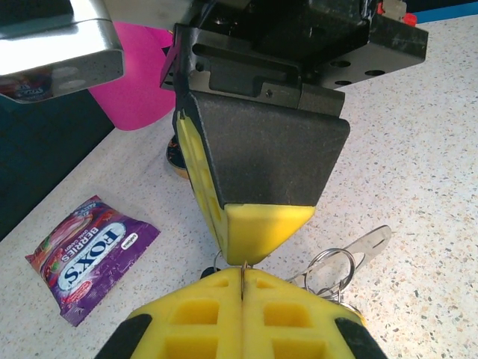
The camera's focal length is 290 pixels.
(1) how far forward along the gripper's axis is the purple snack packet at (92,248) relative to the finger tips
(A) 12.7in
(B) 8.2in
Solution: (B)
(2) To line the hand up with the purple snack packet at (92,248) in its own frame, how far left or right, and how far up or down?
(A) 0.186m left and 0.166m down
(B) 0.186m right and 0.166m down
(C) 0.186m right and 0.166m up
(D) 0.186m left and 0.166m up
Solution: (A)
